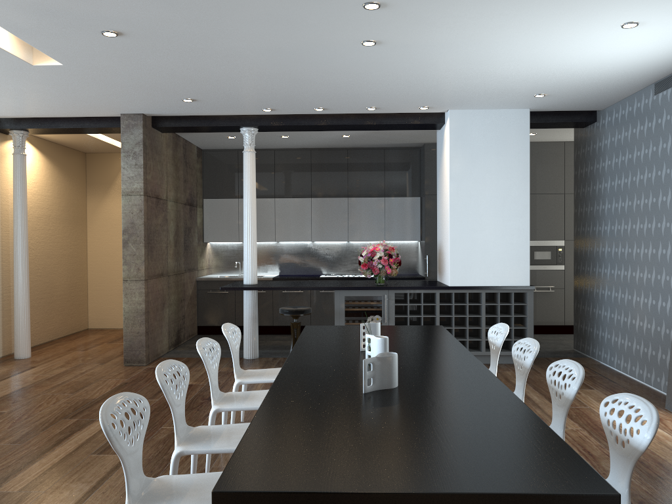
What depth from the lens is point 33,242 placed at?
325 inches

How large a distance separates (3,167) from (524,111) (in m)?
6.57

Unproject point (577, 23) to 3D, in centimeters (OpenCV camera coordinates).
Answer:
(170, -161, 410)

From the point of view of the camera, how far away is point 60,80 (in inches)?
215

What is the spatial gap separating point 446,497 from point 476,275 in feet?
17.4

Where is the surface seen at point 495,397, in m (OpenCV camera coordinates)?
(0.75, 0.68, 2.74)

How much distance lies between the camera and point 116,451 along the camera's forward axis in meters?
2.23

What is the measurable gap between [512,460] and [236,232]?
800cm

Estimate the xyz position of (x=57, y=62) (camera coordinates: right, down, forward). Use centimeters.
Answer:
(-239, -162, 499)

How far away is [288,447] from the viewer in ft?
6.86

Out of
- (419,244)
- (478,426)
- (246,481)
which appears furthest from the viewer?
(419,244)

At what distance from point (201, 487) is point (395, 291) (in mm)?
4655

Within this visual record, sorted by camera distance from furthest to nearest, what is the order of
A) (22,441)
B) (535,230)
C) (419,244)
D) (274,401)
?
(419,244) → (535,230) → (22,441) → (274,401)

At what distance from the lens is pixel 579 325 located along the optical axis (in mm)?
7579

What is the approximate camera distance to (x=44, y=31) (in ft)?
13.8

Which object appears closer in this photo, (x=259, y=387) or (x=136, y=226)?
(x=259, y=387)

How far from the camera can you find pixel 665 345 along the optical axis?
549 cm

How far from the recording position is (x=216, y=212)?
9.58m

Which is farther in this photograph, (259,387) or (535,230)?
(535,230)

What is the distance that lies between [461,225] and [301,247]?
3.74m

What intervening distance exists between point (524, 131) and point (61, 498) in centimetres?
581

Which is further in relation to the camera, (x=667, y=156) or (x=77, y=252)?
(x=77, y=252)

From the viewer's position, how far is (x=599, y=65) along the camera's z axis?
5.09m
